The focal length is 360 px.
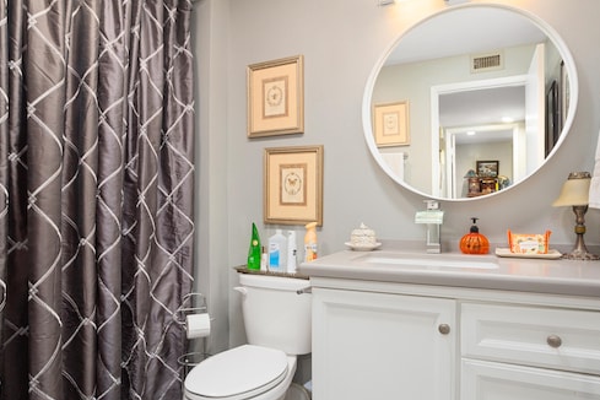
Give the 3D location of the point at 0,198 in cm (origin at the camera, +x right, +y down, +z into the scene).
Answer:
(-99, 0, 122)

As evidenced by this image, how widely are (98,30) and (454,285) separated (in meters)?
1.66

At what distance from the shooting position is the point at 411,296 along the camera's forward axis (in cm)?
113

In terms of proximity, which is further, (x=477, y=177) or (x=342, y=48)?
(x=342, y=48)

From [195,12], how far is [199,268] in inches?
57.0

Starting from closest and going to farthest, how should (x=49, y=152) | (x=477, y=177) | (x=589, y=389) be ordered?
(x=589, y=389) < (x=49, y=152) < (x=477, y=177)

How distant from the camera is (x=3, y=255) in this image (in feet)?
3.95

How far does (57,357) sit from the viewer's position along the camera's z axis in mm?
1267

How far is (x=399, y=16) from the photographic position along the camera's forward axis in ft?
5.89

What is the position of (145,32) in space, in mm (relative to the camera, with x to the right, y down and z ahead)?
(-745, -804, 1810)

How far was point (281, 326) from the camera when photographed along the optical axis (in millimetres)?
1669

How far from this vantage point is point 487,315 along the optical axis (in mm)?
1036

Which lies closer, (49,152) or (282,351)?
(49,152)

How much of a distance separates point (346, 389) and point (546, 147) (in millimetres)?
1265

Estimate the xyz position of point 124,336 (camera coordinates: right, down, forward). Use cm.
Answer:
(-82, 64, 166)

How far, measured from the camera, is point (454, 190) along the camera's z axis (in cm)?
165

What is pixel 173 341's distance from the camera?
1.84m

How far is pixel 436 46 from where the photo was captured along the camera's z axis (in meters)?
1.72

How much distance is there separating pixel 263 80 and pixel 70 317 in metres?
1.51

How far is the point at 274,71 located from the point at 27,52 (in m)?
1.13

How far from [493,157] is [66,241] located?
1.80 metres

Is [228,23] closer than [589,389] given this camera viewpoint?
No

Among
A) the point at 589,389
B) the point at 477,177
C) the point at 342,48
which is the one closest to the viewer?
the point at 589,389
